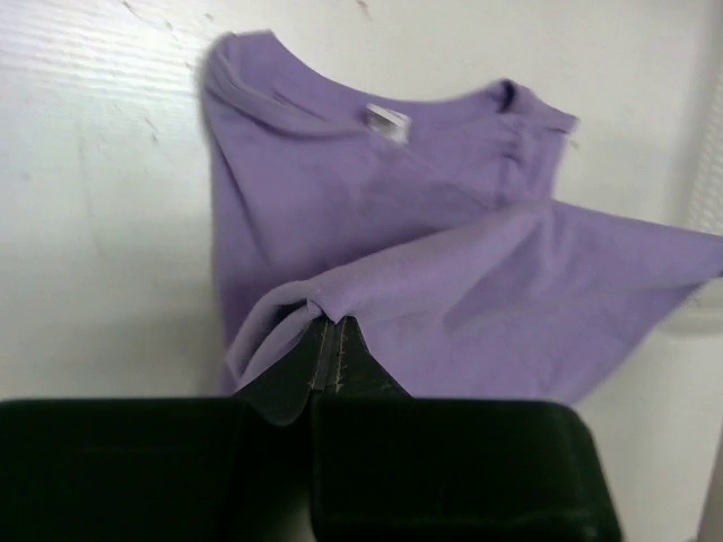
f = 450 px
Operator: Point (215, 114) from point (269, 103), distance (mm)?
Robot: 29
Operator: Point (196, 23) from point (49, 142), distance (mm)?
Robot: 90
Operator: Point (674, 77) from point (24, 24), distance (mm)?
Robot: 486
Operator: Identify the one closer to the camera: point (655, 359) or point (215, 114).
Robot: point (215, 114)
Operator: Point (24, 24) is how far from the camera (mm)?
Robot: 188
Operator: What's the z-distance of point (49, 142) from the camera (mm)?
Robot: 199
Operator: Say the depth of point (674, 77). Report lengths in mm.
Robot: 398
Operator: How far does the camera sit from point (269, 103) (mm)?
Robot: 235
